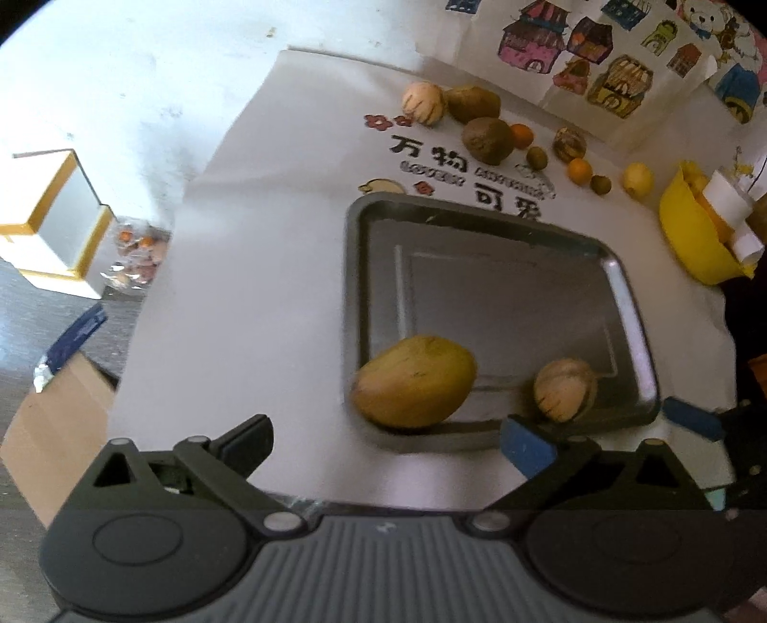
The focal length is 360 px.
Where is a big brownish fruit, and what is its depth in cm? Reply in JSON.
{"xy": [419, 381], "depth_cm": 19.0}
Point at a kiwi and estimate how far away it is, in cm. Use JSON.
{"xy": [488, 139], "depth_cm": 31.7}
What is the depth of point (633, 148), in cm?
40.9
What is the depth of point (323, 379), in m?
0.230
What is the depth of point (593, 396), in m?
0.225
